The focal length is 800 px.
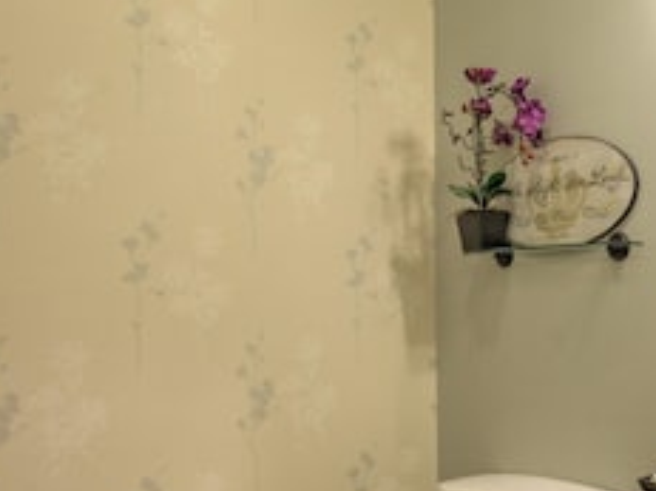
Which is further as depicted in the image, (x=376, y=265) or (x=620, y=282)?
(x=376, y=265)

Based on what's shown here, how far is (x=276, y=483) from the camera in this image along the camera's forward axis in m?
1.88

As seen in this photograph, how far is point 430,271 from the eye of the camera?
2191mm

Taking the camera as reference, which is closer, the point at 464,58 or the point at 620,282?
the point at 620,282

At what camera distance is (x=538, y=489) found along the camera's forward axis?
1658 millimetres

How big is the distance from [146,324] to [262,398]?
0.32 metres

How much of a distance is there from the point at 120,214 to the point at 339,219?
0.54 metres

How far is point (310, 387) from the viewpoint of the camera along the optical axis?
1959mm

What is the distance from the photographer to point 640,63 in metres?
1.69

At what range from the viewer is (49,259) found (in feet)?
5.55

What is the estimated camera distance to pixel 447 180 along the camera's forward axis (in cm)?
219

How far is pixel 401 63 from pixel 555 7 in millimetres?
456

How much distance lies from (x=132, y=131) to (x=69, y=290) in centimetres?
36

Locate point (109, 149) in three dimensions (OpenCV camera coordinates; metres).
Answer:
(-0.44, -0.19, 1.77)

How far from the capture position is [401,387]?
82.9 inches

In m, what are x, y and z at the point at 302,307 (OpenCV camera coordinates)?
(-0.05, 0.16, 1.97)

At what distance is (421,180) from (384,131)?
167mm

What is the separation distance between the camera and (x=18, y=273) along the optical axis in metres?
1.66

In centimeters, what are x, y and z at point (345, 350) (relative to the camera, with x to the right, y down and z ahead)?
(5, 27, 202)

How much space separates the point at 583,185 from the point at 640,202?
0.15 meters
